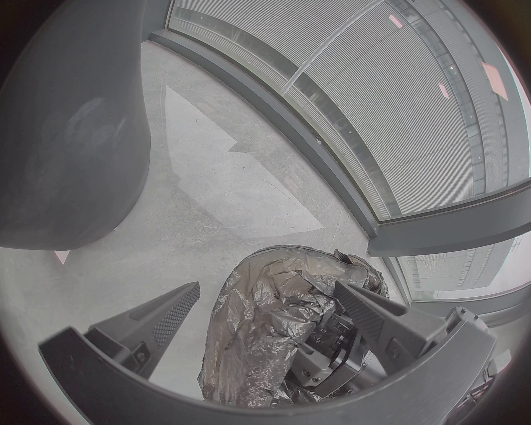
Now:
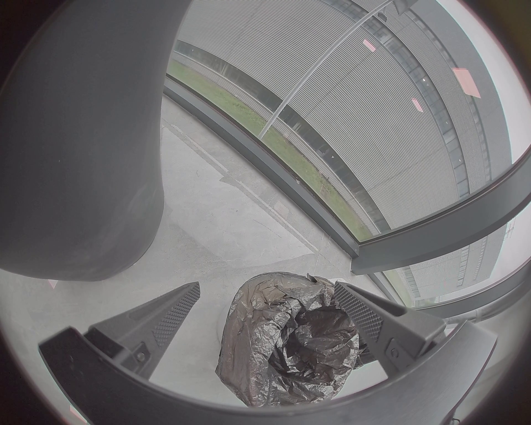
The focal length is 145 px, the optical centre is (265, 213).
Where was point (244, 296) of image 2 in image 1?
[242, 282]
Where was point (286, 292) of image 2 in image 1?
[314, 283]
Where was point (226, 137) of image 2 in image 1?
[235, 85]
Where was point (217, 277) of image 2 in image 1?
[214, 247]
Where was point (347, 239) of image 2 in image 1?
[368, 216]
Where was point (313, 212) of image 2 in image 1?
[334, 179]
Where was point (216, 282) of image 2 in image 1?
[214, 253]
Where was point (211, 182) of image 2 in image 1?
[214, 132]
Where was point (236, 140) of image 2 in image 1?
[246, 88]
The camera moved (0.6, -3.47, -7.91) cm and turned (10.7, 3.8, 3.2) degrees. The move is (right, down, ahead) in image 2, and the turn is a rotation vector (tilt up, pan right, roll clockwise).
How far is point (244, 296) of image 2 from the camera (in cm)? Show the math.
Match in image 1: (242, 282)
Lens distortion: too large to triangulate
Depth ≈ 17.8 cm
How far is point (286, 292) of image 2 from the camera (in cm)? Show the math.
Match in image 1: (314, 283)
Lens distortion: too large to triangulate
Depth ≈ 16.8 cm
